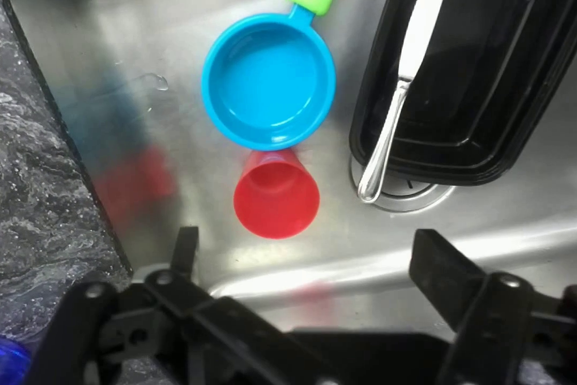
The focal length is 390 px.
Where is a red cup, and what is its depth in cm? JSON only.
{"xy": [276, 200], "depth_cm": 40.1}
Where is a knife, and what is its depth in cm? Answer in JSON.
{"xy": [391, 128], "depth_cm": 36.4}
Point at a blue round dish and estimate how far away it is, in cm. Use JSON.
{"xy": [268, 80], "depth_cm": 37.4}
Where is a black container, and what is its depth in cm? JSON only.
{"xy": [470, 112], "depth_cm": 38.2}
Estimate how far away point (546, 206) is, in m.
0.411
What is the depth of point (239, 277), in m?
0.485
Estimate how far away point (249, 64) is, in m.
0.367
